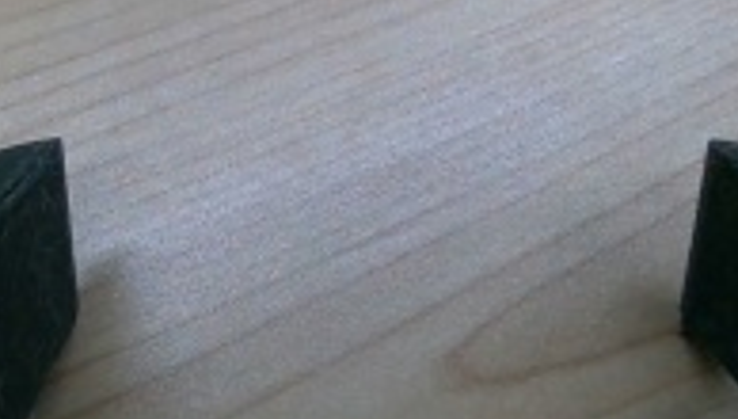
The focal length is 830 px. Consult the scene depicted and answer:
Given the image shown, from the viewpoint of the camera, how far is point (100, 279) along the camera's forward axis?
0.348ft

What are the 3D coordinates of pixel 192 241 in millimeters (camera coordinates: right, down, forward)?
(-24, 4, 109)

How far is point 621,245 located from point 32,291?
0.07 m

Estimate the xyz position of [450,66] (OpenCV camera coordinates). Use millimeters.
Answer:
(12, -21, 123)

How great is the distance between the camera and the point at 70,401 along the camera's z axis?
10.0cm

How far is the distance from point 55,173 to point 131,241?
0.085 ft

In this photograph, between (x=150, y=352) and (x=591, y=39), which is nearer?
(x=150, y=352)

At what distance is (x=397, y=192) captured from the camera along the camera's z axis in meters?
0.12

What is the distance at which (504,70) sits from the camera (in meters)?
0.12

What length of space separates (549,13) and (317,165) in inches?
1.76

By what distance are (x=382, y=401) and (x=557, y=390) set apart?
0.071 ft

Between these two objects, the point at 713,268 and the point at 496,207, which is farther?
the point at 496,207

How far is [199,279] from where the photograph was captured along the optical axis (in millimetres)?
107

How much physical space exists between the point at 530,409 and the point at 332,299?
28 mm

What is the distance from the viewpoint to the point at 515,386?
0.11m

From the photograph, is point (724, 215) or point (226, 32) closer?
point (724, 215)

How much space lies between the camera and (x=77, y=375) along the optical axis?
10.1 cm

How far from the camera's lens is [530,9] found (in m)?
0.13

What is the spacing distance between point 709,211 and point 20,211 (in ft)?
0.23

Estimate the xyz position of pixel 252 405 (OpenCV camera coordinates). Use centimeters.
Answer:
(-1.4, 2.4, 10.2)

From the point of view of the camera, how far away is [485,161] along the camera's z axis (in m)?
0.12
